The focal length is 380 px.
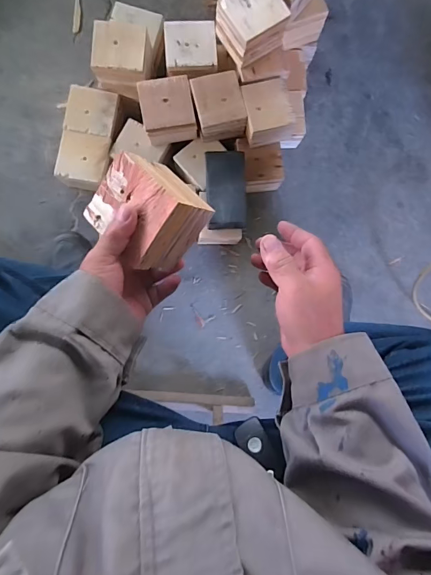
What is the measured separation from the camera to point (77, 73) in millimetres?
828

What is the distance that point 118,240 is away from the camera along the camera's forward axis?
0.375 metres

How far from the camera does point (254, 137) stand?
0.686 meters

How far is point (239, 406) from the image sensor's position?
772 mm

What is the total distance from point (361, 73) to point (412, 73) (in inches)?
4.51

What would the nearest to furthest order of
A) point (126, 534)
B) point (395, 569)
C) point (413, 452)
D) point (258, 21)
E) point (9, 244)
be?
point (126, 534)
point (395, 569)
point (413, 452)
point (258, 21)
point (9, 244)

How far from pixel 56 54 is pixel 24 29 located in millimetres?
89

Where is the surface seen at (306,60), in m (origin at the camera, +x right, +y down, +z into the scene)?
(0.191, -0.477, 0.766)

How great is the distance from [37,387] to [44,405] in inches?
0.61

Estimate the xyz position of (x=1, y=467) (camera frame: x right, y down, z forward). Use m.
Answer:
(-0.153, 0.129, 0.291)

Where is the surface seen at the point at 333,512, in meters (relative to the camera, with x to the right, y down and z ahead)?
(0.099, 0.186, 0.325)

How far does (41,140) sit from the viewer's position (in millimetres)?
824

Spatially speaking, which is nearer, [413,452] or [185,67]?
[413,452]

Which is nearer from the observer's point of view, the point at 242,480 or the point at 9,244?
the point at 242,480

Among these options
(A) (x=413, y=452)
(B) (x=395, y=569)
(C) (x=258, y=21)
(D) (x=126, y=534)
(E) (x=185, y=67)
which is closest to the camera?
(D) (x=126, y=534)

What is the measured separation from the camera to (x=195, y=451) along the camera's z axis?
276mm

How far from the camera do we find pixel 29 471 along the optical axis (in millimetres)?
308

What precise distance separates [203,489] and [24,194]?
0.762 m

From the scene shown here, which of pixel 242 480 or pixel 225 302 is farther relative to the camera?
pixel 225 302

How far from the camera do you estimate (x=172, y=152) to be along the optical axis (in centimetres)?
77.0

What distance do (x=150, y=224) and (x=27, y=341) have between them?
0.153 meters

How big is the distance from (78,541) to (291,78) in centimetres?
79.7

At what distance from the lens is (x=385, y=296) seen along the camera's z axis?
0.815 metres
